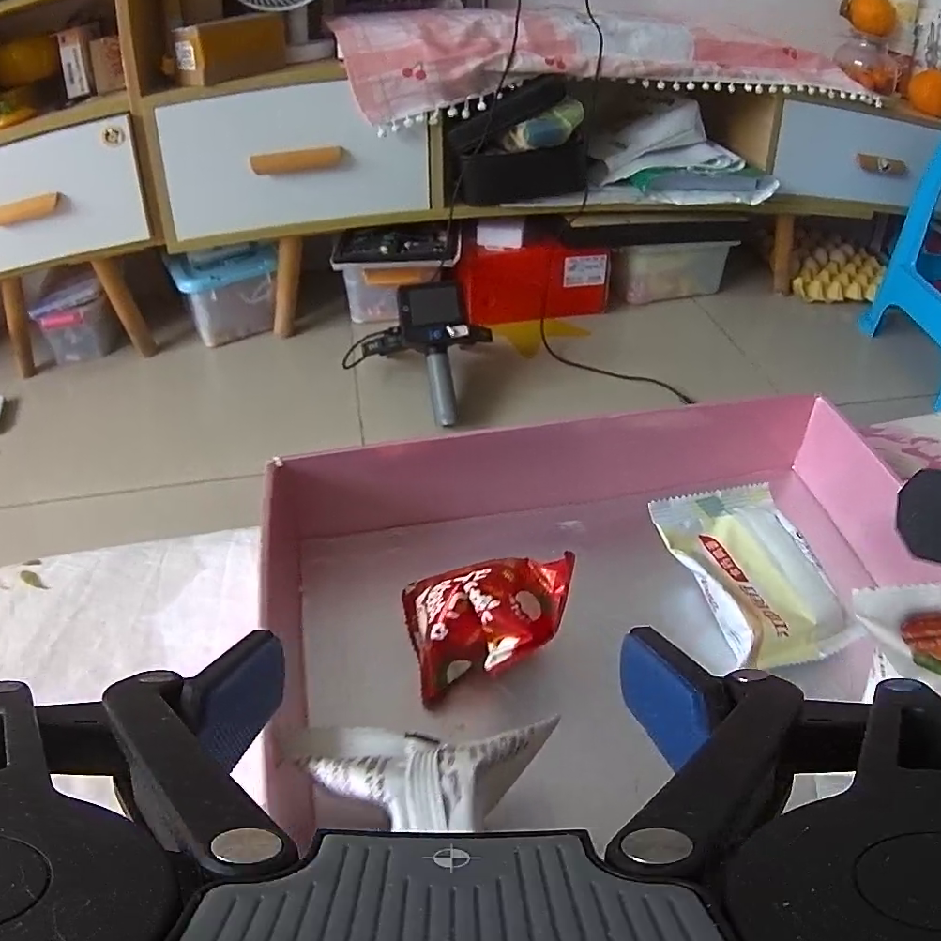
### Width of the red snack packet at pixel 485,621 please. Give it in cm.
Approximately 3.5 cm.

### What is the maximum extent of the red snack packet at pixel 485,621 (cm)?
Roughly 5.4 cm at its longest.

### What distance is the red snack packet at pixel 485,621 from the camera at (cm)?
Somewhere near 21.9 cm.

